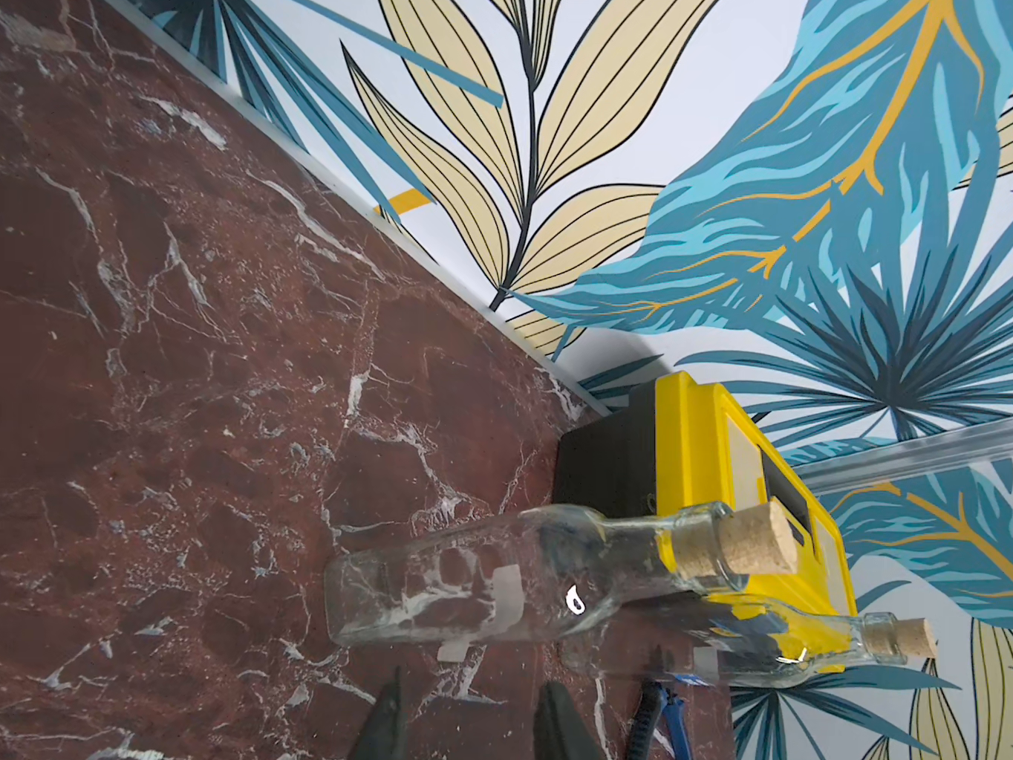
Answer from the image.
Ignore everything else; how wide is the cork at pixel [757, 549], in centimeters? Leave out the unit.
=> 2.4
